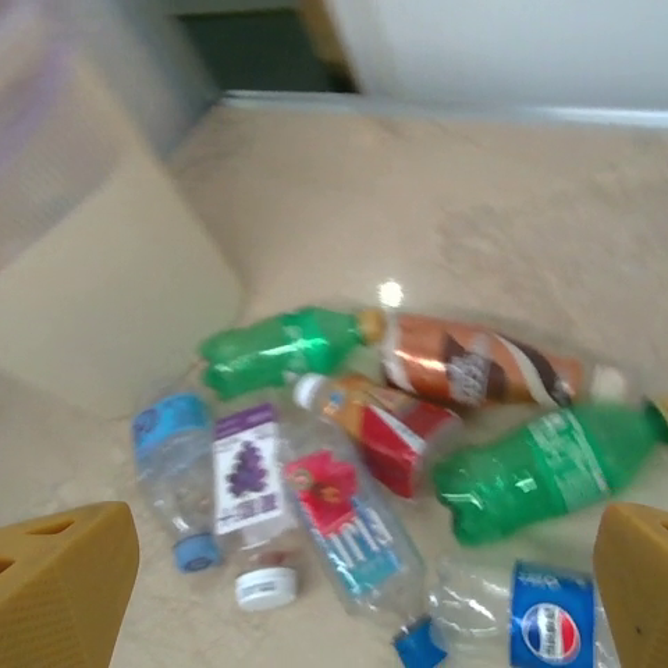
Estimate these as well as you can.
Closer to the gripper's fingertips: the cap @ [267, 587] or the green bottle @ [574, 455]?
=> The green bottle
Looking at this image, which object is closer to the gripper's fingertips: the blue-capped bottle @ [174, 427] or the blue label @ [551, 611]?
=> The blue label
